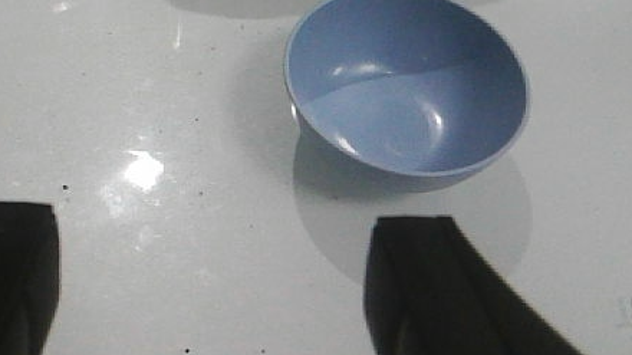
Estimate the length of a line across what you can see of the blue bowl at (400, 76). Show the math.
Actual span ≈ 13.4 cm
Edges: (296, 27), (516, 137)
Apparent span = √((516 - 296)² + (137 - 27)²) = 246 px
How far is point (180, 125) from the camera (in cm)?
43.4
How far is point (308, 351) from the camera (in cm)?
35.4
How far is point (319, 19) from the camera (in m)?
0.425
